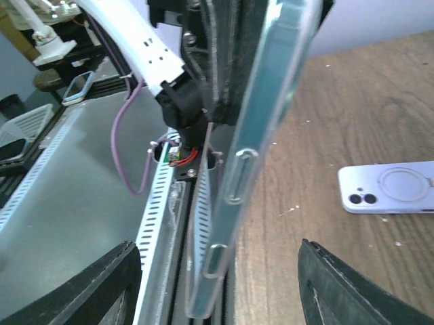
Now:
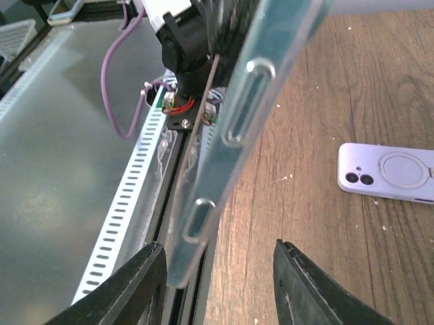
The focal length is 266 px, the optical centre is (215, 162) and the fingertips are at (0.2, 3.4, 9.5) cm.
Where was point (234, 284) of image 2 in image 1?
[258, 323]
